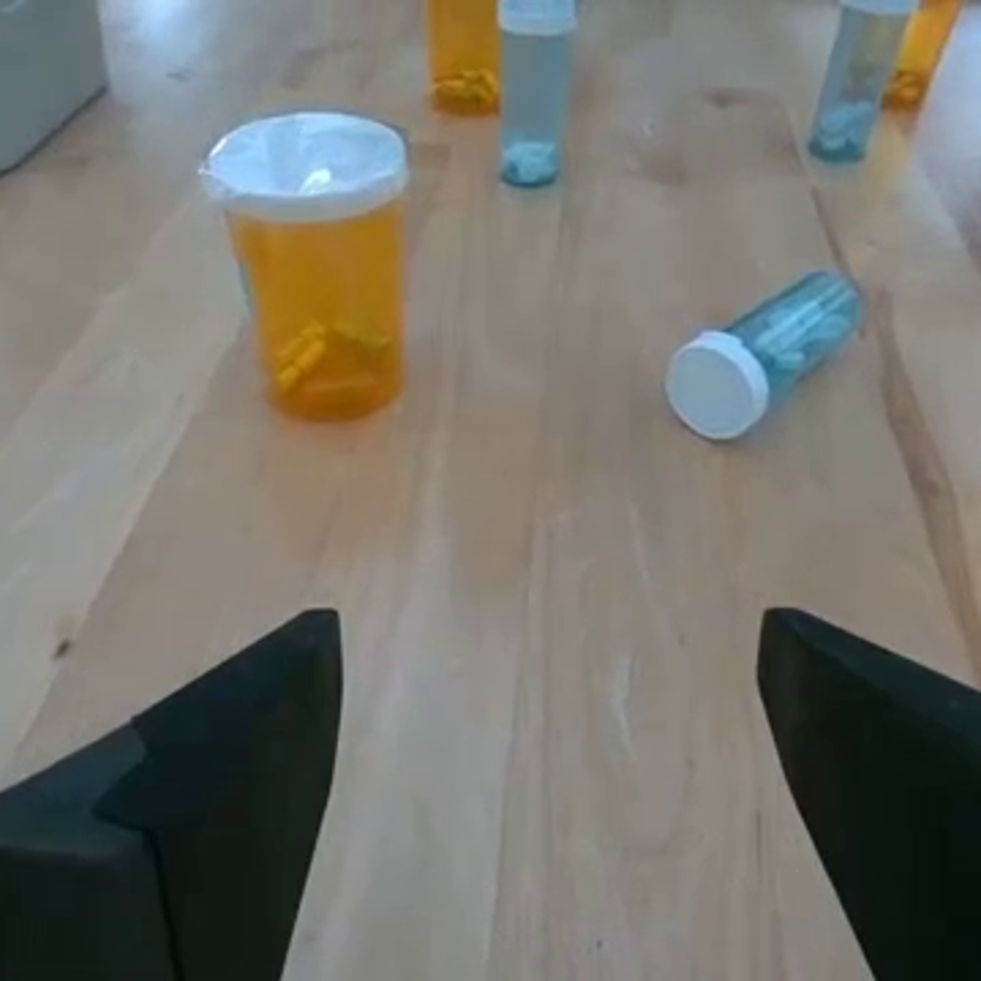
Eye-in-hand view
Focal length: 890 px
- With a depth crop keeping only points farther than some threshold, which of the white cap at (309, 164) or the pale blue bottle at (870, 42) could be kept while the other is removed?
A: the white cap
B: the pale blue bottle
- B
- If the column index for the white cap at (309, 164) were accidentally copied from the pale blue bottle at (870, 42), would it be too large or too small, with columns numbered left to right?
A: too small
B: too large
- B
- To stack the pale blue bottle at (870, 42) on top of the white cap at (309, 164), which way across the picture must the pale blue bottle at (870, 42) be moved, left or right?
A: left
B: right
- A
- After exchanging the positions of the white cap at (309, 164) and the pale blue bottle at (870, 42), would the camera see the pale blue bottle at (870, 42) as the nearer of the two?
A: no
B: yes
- B
